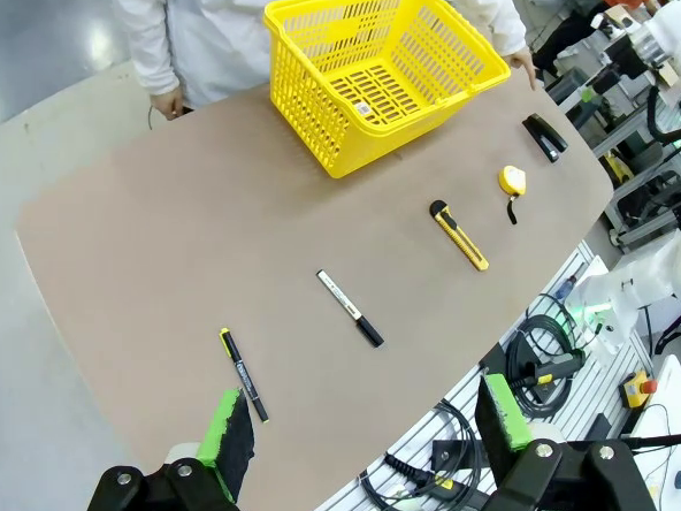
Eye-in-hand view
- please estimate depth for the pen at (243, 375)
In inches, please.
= 20.2
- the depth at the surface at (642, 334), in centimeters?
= 198.3
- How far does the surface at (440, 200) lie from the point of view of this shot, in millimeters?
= 701
